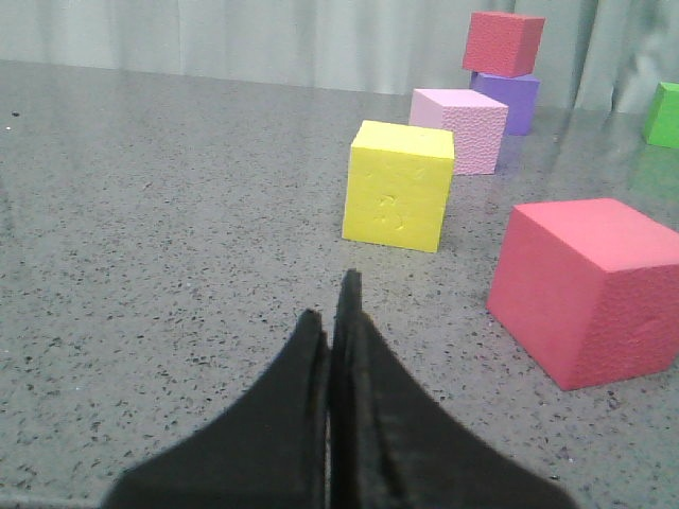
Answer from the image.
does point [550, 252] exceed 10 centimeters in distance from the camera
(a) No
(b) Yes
(b)
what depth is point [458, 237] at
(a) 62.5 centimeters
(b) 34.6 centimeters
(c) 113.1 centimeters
(b)
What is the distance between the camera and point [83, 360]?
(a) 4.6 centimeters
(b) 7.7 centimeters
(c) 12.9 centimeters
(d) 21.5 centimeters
(d)
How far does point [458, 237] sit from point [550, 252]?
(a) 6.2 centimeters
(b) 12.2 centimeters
(b)
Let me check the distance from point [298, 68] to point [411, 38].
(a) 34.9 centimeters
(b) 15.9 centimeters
(b)
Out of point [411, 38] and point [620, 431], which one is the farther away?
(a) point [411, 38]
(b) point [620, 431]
(a)
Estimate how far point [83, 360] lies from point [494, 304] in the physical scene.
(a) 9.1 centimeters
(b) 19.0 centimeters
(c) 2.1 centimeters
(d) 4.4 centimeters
(b)
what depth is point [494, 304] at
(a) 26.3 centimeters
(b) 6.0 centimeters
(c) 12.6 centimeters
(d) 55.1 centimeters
(a)
